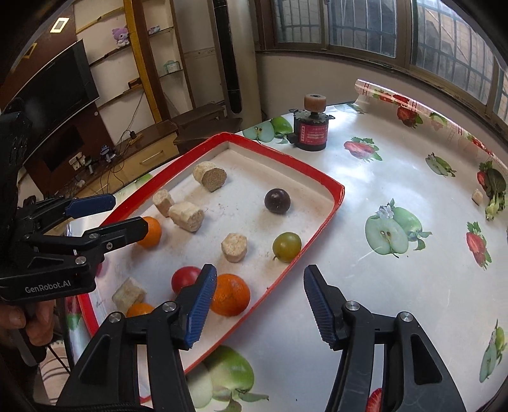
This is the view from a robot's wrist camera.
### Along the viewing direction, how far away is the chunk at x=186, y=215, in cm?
19.1 cm

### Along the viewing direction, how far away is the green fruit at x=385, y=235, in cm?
19.1 cm

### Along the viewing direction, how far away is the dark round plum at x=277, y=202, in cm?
20.4 cm

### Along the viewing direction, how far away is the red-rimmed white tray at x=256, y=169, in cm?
26.6 cm

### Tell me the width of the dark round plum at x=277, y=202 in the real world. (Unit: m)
0.028 m

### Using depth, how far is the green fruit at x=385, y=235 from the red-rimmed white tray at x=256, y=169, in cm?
18.8 cm

